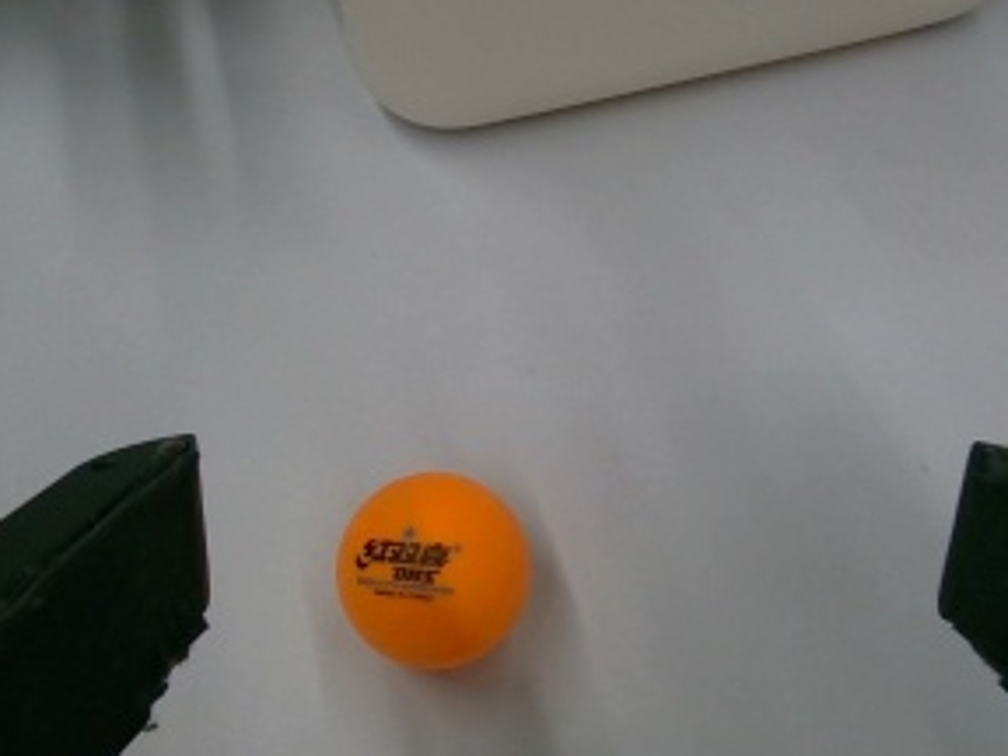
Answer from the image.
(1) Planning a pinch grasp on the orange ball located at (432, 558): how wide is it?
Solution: 0.037 metres
